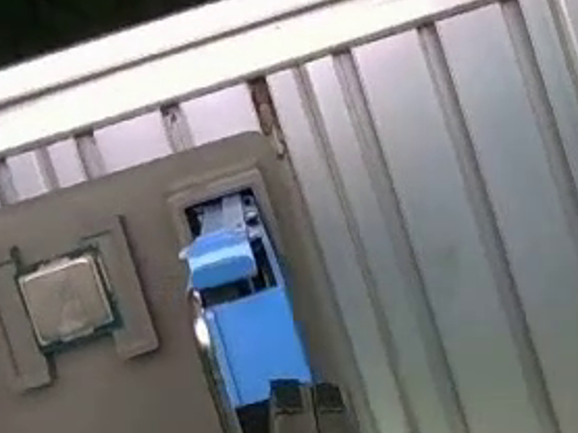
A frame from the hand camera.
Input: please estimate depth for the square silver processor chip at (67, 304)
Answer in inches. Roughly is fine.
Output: 13 in
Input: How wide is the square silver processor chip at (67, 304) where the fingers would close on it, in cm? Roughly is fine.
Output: 3 cm
